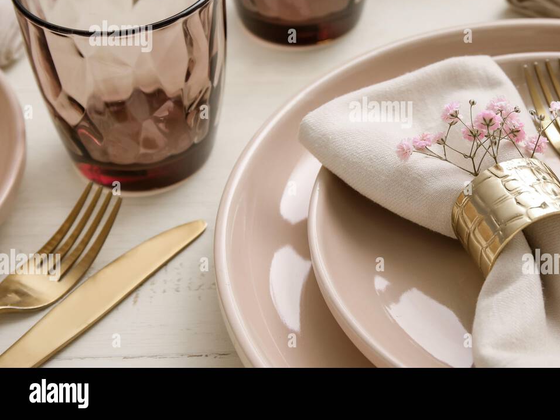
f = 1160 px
the smoked glass tumbler at (127, 44) / the pink blossom cluster at (484, 133) distance	14.2 cm.
true distance the gold fork tine at (94, 246) to the textured gold napkin ring at (507, 207)	16.6 cm.
